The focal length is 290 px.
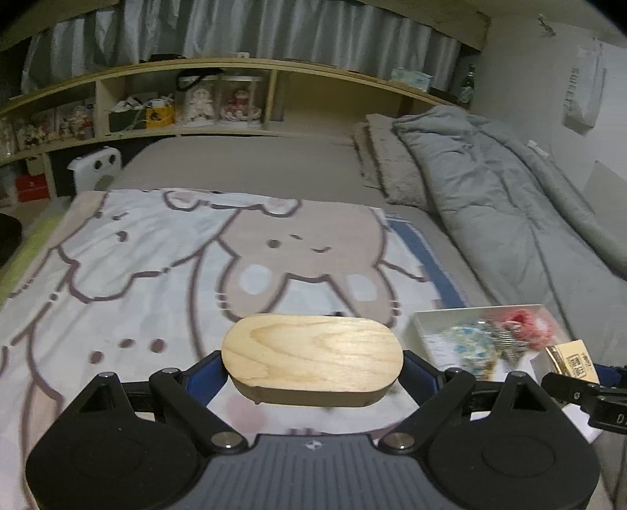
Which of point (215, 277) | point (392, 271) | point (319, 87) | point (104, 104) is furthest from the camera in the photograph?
point (319, 87)

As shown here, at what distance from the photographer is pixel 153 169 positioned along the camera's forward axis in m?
0.678

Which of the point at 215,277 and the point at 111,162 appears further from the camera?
the point at 111,162

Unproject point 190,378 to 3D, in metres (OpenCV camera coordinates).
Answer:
(-0.048, 0.037, 0.103)

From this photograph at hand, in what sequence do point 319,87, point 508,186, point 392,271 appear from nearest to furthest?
point 392,271, point 508,186, point 319,87

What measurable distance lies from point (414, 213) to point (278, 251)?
473mm

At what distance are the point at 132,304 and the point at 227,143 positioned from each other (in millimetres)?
748

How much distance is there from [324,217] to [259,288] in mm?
247

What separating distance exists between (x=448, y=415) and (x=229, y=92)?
4.064 feet

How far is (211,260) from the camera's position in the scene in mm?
437

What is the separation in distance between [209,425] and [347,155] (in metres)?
1.055

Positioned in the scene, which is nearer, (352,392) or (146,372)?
(352,392)

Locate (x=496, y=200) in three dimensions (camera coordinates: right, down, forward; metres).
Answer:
(0.474, -0.219, 0.623)

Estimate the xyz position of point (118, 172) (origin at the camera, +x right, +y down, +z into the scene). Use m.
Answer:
(-0.754, -0.435, 0.883)

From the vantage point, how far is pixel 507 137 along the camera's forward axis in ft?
2.382

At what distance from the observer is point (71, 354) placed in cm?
25.2

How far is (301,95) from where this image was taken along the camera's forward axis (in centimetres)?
111.5

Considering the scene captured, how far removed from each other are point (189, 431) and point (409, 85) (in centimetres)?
135.6

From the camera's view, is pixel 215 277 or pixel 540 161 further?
pixel 540 161

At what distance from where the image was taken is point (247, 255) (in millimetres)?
463

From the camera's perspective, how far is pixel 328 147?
0.998m

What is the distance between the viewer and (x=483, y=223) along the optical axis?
1.934ft

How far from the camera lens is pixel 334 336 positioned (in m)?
0.137
